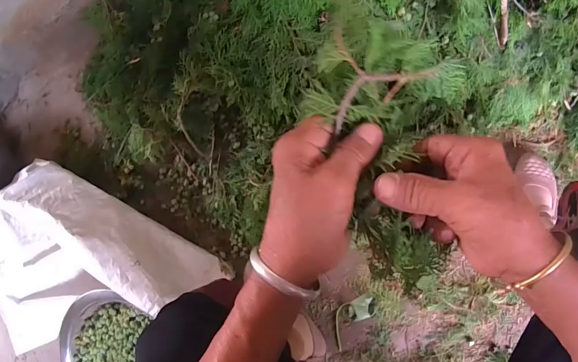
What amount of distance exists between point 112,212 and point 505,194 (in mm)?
720

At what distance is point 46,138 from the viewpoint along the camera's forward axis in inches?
38.37

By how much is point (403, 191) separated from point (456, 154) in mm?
48

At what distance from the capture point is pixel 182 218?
2.609 feet

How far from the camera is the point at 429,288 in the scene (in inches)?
24.33

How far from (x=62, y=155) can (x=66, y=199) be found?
1.124ft

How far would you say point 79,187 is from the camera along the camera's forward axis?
713 millimetres

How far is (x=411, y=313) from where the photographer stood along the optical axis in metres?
0.628

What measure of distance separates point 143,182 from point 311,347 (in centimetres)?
53.5

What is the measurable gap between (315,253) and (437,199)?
8.4cm

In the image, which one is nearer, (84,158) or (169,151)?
(169,151)

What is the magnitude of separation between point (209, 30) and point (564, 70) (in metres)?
0.636

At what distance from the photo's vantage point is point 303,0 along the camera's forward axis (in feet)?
1.724

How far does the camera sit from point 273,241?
0.751 ft

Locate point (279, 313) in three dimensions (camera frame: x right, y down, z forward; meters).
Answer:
(-0.008, 0.087, 0.228)

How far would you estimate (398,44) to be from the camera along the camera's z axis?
235 mm

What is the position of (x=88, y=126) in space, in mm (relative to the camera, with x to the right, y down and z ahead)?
(-575, -156, 898)

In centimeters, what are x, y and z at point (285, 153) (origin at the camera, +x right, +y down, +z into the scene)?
(-0.2, -1.8, 23.2)

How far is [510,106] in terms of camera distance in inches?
23.02
